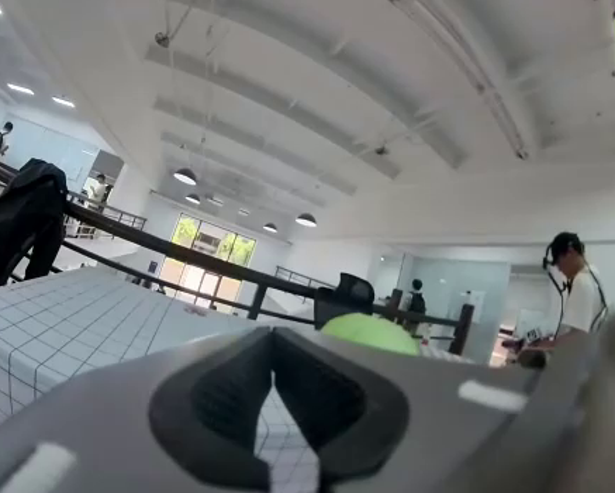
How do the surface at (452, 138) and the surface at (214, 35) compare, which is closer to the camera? Of the surface at (452, 138) and the surface at (214, 35), the lower depth value goes to the surface at (214, 35).
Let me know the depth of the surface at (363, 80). Judging by eye, the surface at (363, 80) is 7.5 ft from the camera.
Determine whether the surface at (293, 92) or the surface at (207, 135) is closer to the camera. Looking at the surface at (293, 92) and the surface at (207, 135), the camera sits closer to the surface at (293, 92).
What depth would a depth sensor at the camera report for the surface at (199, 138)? The distance from the camera to the surface at (199, 138) comes out to 14.7 ft.
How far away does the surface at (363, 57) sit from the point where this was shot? The depth of the surface at (363, 57) is 6.6 ft.
